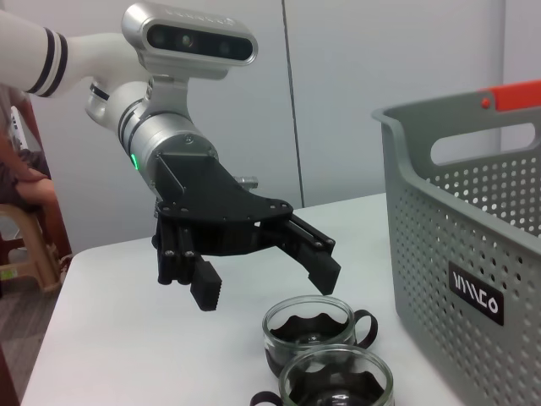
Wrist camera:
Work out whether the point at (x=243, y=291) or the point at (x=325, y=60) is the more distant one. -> Comparing how far the point at (x=243, y=291) and the point at (x=325, y=60) are from the camera, the farther is the point at (x=325, y=60).
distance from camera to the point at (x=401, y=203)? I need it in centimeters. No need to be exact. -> Looking through the camera, the point at (x=401, y=203) is about 41 centimetres away.
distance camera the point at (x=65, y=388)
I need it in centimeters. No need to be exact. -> The z-distance from the camera to the point at (x=65, y=388) is 44 centimetres.
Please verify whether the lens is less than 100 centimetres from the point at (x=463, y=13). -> yes
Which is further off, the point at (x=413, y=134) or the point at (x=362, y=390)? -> Depth comparison of the point at (x=413, y=134) and the point at (x=362, y=390): the farther is the point at (x=413, y=134).
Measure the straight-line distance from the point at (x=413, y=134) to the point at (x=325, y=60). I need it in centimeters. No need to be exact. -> The distance from the point at (x=413, y=134) to the point at (x=325, y=60) is 34 centimetres.
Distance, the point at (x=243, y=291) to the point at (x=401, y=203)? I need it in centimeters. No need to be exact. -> As the crow flies, the point at (x=243, y=291) to the point at (x=401, y=203) is 23 centimetres.
